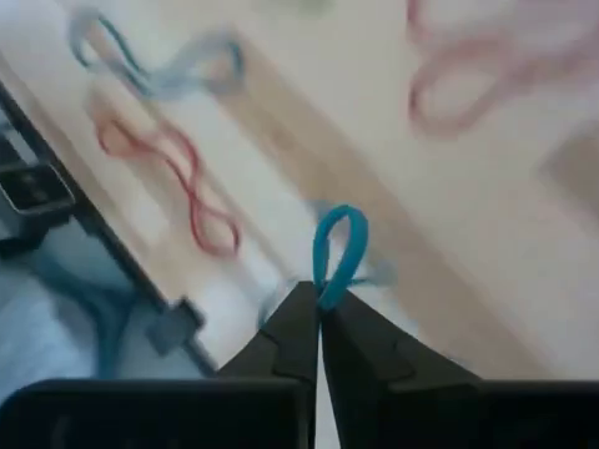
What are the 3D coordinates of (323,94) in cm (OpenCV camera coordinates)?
(1.2, -6.5, 20.4)

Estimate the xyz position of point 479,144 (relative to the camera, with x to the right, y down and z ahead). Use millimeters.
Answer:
(77, -34, 177)

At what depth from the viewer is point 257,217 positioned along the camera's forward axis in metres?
0.24

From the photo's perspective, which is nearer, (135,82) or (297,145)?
(297,145)

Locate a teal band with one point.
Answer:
(338, 253)

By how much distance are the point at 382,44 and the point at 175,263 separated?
0.19m

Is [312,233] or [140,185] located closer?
[312,233]

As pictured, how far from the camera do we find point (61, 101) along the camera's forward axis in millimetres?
301

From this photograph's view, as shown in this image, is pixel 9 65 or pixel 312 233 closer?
pixel 312 233

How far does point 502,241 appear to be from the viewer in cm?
18.2

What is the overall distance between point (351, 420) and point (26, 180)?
1.002 feet

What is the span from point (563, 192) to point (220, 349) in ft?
0.73

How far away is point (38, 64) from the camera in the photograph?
0.30 m

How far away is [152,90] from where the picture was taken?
25.5 centimetres

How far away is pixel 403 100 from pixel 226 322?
0.18 metres

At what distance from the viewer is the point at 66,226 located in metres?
0.31

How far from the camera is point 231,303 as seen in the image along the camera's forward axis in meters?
0.27

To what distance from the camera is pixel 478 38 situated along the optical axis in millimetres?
167
